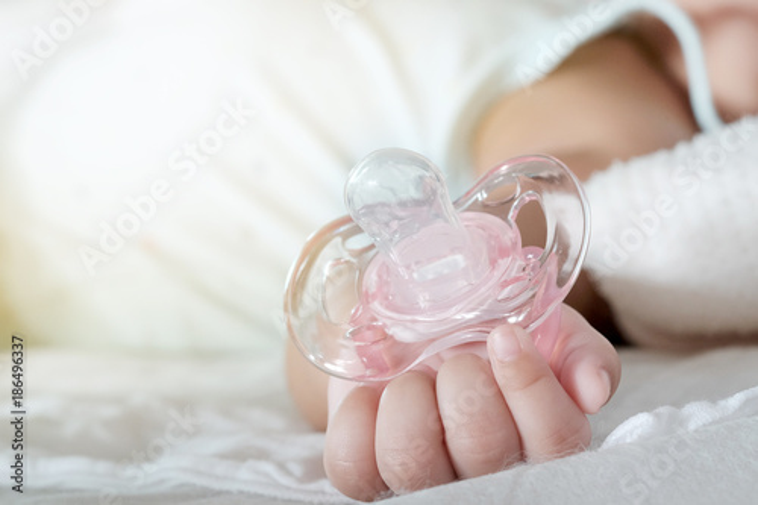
Length of the transparent pacifier shield? Measure in centimetres.
=> 4.5
From this vantage point, how far off is the transparent pacifier shield? Measure in centimetres.
=> 16.1
